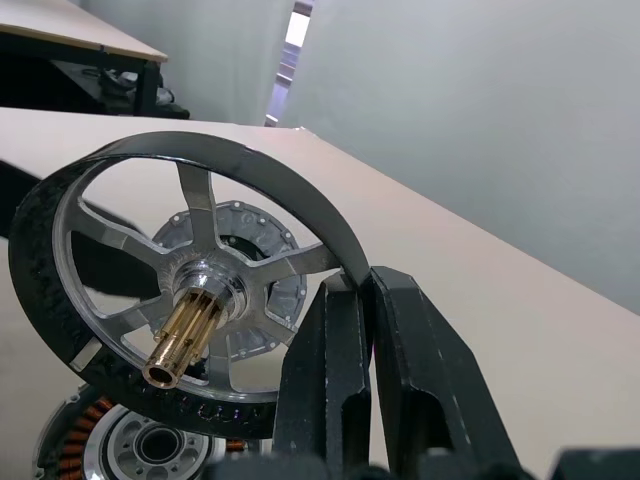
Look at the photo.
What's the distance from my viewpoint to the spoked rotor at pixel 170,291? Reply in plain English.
Depth: 10.8 centimetres.

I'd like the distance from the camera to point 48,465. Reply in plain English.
Roughly 15.1 centimetres.

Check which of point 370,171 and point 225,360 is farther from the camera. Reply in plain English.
Point 370,171, it's more distant.

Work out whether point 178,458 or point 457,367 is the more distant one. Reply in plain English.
Point 178,458 is more distant.

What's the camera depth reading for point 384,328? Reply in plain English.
Somewhere near 7.6 centimetres.

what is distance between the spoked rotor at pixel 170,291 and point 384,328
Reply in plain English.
Roughly 6.3 centimetres.

